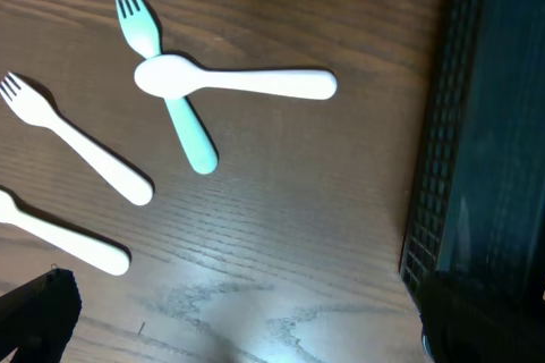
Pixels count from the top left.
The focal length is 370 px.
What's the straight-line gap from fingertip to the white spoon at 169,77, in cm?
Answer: 22.8cm
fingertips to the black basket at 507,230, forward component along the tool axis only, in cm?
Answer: 16.2cm
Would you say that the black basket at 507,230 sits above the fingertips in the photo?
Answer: Yep
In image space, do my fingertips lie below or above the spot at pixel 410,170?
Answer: Below
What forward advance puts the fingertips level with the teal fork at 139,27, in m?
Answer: 0.234m
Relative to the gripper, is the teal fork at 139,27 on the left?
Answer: Yep
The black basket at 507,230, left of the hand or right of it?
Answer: Right
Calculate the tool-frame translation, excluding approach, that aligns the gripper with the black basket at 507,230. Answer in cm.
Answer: 20.6cm right, 10.4cm down
